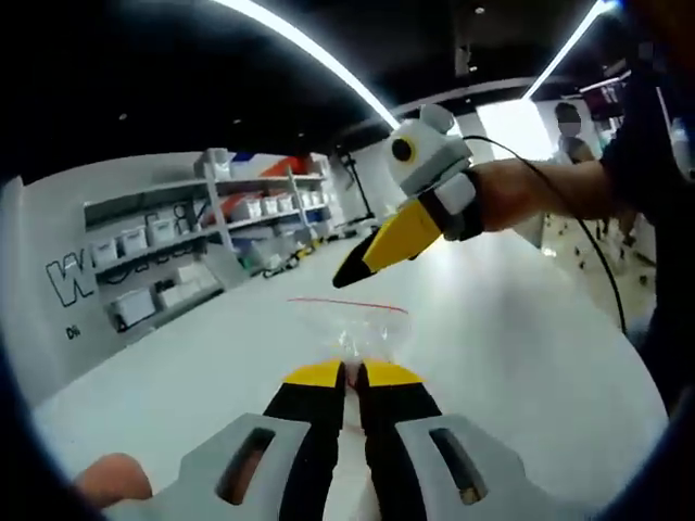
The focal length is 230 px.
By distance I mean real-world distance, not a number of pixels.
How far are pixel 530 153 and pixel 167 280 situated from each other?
667.0 cm

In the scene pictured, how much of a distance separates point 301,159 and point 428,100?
3.000 meters

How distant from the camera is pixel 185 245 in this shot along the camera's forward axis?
1972 mm

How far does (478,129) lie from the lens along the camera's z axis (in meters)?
4.003

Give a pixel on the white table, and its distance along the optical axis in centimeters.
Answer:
(521, 358), 13.1 centimeters

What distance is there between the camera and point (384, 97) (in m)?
3.621

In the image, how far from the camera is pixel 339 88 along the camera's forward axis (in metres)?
2.927

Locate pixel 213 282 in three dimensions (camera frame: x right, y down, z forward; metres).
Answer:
(-1.413, 0.221, 2.034)

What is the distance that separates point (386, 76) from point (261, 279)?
149.59 inches

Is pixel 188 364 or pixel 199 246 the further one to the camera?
pixel 199 246

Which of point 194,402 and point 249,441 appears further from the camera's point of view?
point 194,402

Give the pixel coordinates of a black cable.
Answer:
(603, 261)

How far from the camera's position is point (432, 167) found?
202mm

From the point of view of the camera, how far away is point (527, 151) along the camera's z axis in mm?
3585

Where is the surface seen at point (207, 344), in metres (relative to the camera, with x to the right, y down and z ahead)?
(-0.292, 0.169, 0.377)

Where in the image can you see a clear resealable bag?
(350, 323)

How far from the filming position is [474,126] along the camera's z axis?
402.1 cm

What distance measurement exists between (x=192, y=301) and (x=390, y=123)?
4554 millimetres

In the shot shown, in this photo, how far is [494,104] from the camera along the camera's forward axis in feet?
11.676
